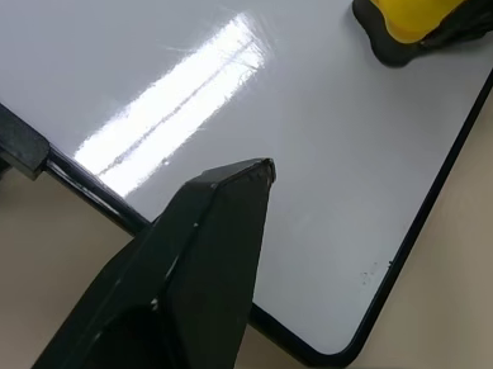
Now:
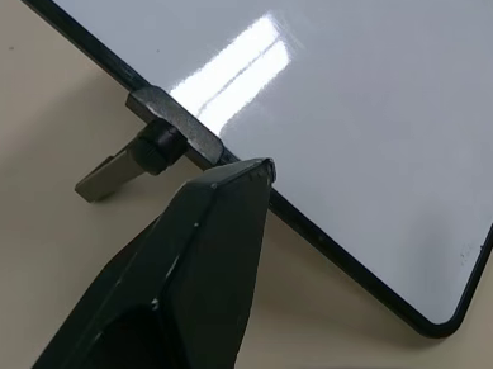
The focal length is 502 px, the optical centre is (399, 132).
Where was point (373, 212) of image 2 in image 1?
hidden
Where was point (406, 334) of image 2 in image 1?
[293, 366]
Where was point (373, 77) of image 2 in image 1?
[266, 71]
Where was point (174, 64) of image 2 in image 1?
out of view
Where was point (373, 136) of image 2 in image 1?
[261, 137]
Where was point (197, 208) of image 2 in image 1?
on the gripper
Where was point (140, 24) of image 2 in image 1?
out of view
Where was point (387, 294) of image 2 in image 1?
[264, 322]
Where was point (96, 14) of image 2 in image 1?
out of view
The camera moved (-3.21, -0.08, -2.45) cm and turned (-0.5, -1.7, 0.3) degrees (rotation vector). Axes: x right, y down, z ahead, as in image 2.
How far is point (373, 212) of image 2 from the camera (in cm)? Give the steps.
Match in image 1: hidden, so can't triangulate
Depth: about 18.7 cm
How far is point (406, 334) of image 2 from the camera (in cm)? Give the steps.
Match in image 1: (293, 366)
Lens distortion: small
With the camera's turn undone = (293, 366) rotated by (0.5, 1.7, -0.3) degrees = (310, 360)
Disparity in x = 310 - 406 = -96 px
Pixels from centre = 310 - 399 = -89 px
Depth = (focal length * move right - pixels from centre * move ahead) / disparity = (502 * (-3.21) - (-89) * (-2.45)) / (-96) = (-1611.42 - 218.05) / (-96) = -1829.47 / (-96) = 19.1 cm
